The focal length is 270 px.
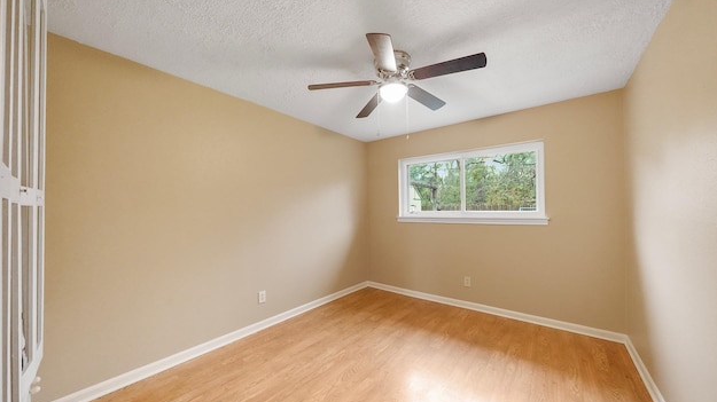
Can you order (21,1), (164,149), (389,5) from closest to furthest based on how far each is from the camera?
1. (21,1)
2. (389,5)
3. (164,149)

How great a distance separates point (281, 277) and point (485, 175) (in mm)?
2621

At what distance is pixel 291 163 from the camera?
9.89 ft

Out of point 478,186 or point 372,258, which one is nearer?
point 478,186

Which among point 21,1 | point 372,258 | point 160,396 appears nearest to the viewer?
point 21,1

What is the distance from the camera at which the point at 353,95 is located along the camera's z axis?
2.46 metres

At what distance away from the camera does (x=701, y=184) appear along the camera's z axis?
1191 millimetres

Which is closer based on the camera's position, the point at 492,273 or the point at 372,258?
the point at 492,273

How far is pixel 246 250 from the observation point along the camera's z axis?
2553mm

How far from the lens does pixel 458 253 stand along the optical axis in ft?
10.6

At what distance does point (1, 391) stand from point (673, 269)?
262 centimetres

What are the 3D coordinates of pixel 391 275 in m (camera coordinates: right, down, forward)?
(0.48, 1.07, 3.81)

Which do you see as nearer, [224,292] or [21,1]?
[21,1]

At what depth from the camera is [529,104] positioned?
8.84 ft

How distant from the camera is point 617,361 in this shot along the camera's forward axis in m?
2.05

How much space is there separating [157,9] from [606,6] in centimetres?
241

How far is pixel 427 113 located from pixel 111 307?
124 inches

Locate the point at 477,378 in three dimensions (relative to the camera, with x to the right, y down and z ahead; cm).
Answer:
(86, 128, 190)

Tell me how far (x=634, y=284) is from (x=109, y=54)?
4249mm

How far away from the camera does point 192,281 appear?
2182 mm

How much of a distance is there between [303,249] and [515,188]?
2511 mm

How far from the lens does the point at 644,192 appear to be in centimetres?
188

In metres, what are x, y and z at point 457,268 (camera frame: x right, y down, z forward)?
(1.20, 0.83, 3.22)
